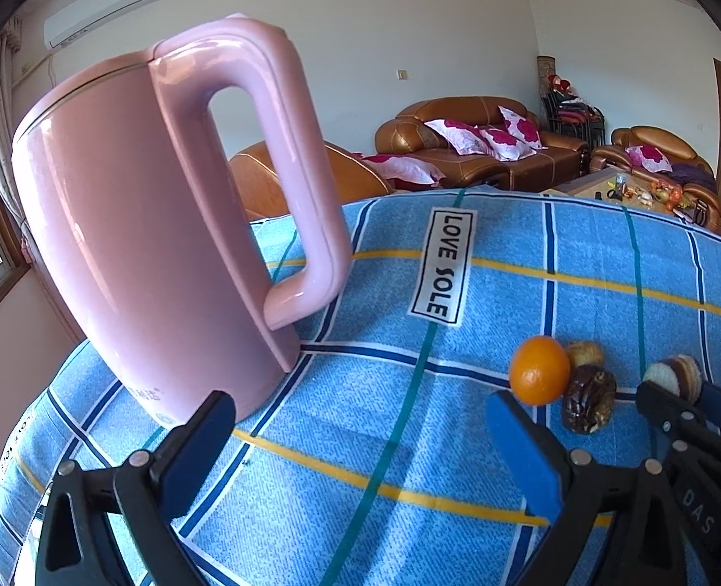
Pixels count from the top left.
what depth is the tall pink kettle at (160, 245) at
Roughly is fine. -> Approximately 116 millimetres
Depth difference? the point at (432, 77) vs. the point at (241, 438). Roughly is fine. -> Approximately 2015 millimetres
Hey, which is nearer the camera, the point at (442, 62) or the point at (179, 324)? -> The point at (179, 324)
